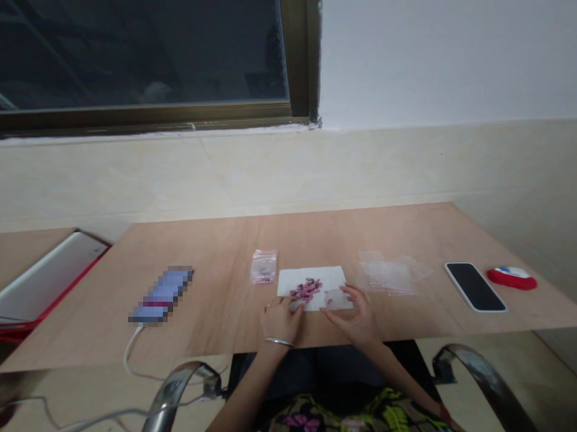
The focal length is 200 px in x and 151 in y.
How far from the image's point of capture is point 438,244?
54.8 cm

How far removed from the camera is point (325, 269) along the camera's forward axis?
522 millimetres

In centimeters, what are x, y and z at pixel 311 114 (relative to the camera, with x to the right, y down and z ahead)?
(5.9, -32.2, 47.2)

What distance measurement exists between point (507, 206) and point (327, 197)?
684 mm

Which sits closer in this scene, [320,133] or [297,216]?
[320,133]

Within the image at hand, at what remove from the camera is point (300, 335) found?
40.6 cm

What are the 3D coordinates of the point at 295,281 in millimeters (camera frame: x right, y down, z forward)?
(21, 226, 507)

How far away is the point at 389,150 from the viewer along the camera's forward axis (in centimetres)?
54.1

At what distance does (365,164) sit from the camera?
577mm

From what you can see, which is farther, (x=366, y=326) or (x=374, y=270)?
(x=374, y=270)

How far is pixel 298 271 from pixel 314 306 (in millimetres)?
117

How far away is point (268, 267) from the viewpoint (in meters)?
0.549

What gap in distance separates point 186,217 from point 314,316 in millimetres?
644

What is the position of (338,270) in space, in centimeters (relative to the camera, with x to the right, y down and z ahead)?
(13.8, 19.7, 51.3)

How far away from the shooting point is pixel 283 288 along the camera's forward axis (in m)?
0.497

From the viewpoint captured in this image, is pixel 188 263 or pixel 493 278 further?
pixel 188 263

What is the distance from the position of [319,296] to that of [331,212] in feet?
1.267

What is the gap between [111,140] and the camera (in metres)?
0.541

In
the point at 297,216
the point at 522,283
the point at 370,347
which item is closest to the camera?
the point at 370,347

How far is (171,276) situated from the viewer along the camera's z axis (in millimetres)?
535

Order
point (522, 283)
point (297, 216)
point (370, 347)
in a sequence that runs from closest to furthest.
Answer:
point (370, 347) → point (522, 283) → point (297, 216)

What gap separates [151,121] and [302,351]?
0.786 meters

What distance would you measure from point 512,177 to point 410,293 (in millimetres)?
624
